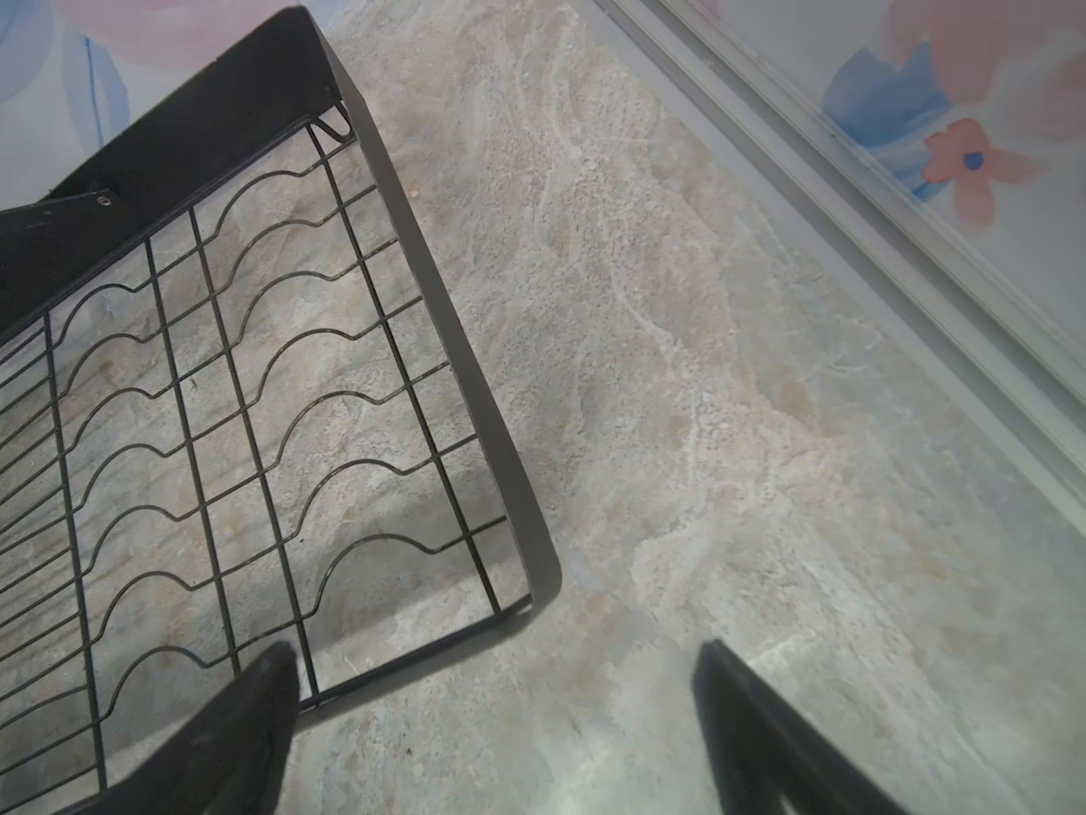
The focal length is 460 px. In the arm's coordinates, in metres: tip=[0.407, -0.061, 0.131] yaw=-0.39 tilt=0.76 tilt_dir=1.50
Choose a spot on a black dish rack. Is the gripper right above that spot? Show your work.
Black dish rack: pixel (40, 507)
Going straight down, the gripper lands at: (567, 596)
Error right in the picture ≈ -0.335 m
Error up in the picture ≈ 0.043 m
Picture right, in the arm's axes = (cos(yaw), sin(yaw)) = (cos(-0.39), sin(-0.39)) = (0.925, -0.380)
Picture up, in the arm's axes = (-sin(yaw), cos(yaw)) = (0.380, 0.925)
Move = error right · picture right + error up · picture up = -0.335 · (0.925, -0.380) + 0.043 · (0.380, 0.925) = (-0.294, 0.167) m
New position = tip + move = (0.407, -0.061) + (-0.294, 0.167) = (0.113, 0.106) m
Distance to move = √((-0.294)² + 0.167²) = 0.338 m
Lined up (within 0.02 m)? 0.338 ≥ 0.02, so no
